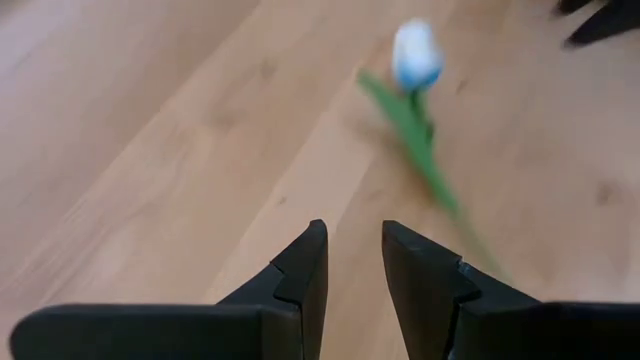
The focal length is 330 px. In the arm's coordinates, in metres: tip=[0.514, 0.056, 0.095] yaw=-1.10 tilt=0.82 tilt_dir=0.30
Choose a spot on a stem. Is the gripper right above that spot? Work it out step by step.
Stem: pixel (430, 159)
Spot straight below the gripper: (313, 282)
Gap right in the image ≈ 0.082 m
Gap up in the image ≈ 0.085 m
Image right, in the arm's axes = (cos(yaw), sin(yaw)) = (cos(-1.10), sin(-1.10)) = (0.454, -0.891)
Image up, in the arm's axes = (-sin(yaw), cos(yaw)) = (0.891, 0.454)
Move = gap right × image right + gap up × image up = 0.082 × (0.454, -0.891) + 0.085 × (0.891, 0.454) = (0.113, -0.034) m
Goal = tip + move = (0.514, 0.056) + (0.113, -0.034) = (0.627, 0.022) m
Distance to move = √(0.113² + (-0.034)²) = 0.118 m
Lined up (within 0.02 m)? 0.118 ≥ 0.02, so no
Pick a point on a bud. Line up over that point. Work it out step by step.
Bud: pixel (415, 55)
Spot straight below the gripper: (313, 282)
Gap right in the image ≈ 0.063 m
Gap up in the image ≈ 0.146 m
Image right, in the arm's axes = (cos(yaw), sin(yaw)) = (cos(-1.10), sin(-1.10)) = (0.454, -0.891)
Image up, in the arm's axes = (-sin(yaw), cos(yaw)) = (0.891, 0.454)
Move = gap right × image right + gap up × image up = 0.063 × (0.454, -0.891) + 0.146 × (0.891, 0.454) = (0.159, 0.010) m
Goal = tip + move = (0.514, 0.056) + (0.159, 0.010) = (0.673, 0.066) m
Distance to move = √(0.159² + 0.010²) = 0.159 m
Already lined up (within 0.02 m)? 0.159 ≥ 0.02, so no
